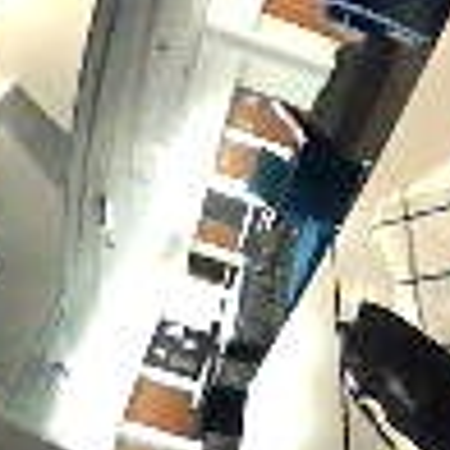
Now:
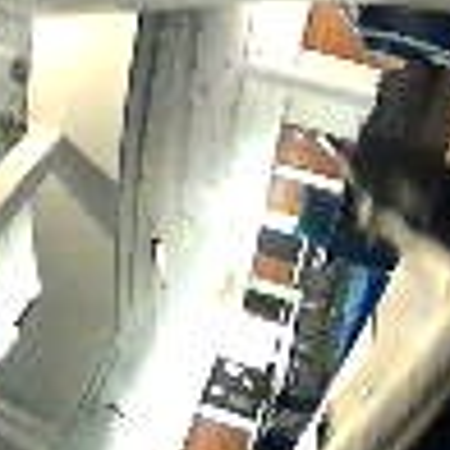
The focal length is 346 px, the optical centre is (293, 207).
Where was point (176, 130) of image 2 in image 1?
[131, 87]
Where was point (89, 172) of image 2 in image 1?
[42, 126]
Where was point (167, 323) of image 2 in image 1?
[112, 284]
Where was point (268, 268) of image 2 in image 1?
[213, 232]
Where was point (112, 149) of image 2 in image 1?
[67, 104]
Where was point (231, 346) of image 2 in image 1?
[176, 309]
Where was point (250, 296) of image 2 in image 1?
[194, 259]
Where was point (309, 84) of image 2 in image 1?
[267, 49]
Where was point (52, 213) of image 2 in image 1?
[2, 170]
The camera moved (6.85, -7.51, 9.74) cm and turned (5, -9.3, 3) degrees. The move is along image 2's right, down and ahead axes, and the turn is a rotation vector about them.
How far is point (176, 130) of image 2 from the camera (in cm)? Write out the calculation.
In image 1: (131, 87)
Lens distortion: too large to triangulate
Depth by eye ≈ 445.3 cm
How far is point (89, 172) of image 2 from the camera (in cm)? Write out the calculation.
In image 1: (42, 126)
Lens distortion: too large to triangulate
Depth by eye ≈ 340.9 cm
